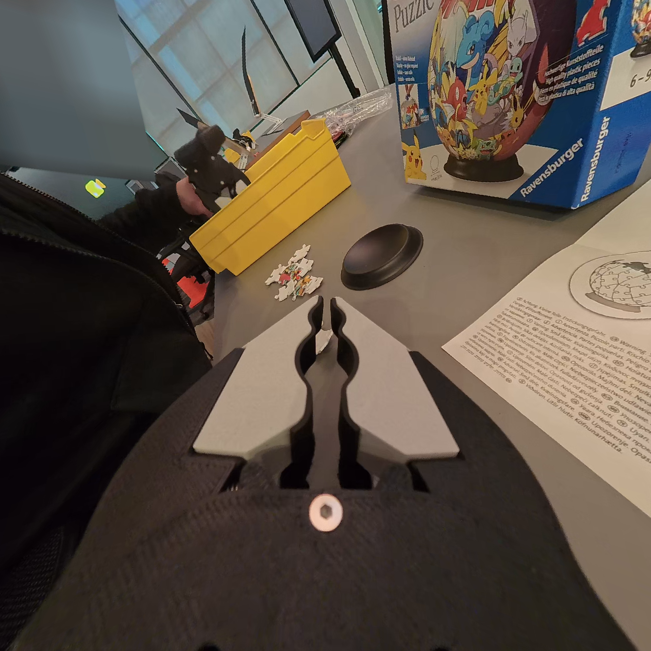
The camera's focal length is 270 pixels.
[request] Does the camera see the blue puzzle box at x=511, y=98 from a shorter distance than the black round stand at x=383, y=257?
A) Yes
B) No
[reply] A
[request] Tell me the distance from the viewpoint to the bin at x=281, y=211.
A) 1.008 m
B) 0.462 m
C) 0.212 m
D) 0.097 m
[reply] B
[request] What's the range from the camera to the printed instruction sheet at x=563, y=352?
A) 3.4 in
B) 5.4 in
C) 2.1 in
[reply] B
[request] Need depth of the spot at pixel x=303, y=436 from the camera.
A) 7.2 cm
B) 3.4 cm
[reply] A
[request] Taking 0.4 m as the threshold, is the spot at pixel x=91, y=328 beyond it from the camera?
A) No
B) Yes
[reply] A
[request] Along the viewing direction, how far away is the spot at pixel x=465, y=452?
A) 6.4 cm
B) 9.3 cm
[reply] A
